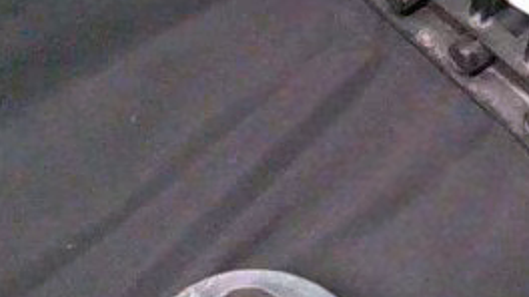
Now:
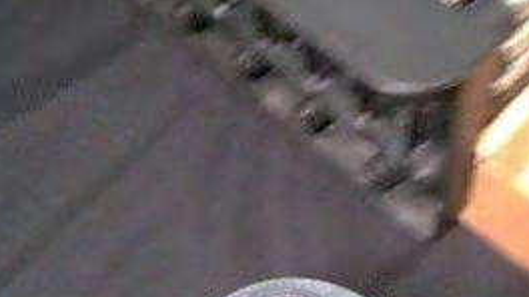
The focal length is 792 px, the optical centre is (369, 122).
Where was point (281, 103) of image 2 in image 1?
[434, 41]
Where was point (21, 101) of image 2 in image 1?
[161, 17]
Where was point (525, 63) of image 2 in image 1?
out of view
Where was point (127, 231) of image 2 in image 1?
[268, 160]
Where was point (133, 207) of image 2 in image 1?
[275, 136]
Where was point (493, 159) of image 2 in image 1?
out of view
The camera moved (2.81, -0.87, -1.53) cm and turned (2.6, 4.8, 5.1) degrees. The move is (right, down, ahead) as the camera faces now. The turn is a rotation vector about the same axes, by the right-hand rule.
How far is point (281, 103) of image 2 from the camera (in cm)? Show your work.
Match in image 1: (434, 41)
Lens distortion: small
Corrected for the turn = (434, 41) rotated by (-2.6, -4.8, -5.1) degrees = (362, 75)
Shift in x = 362 − 281 = 81 px
Pixels from centre = 362 − 369 = -7 px
Depth = (focal length × move right − pixels from centre × move ahead) ÷ shift = (792 × 2.81 − (-7) × (-1.53)) ÷ 81 = (2225.52 − 10.71) ÷ 81 = 2214.81 ÷ 81 = 27.3 cm
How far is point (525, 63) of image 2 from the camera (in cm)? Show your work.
Match in image 1: out of view, so can't triangulate
Depth by eye ≈ 22.1 cm
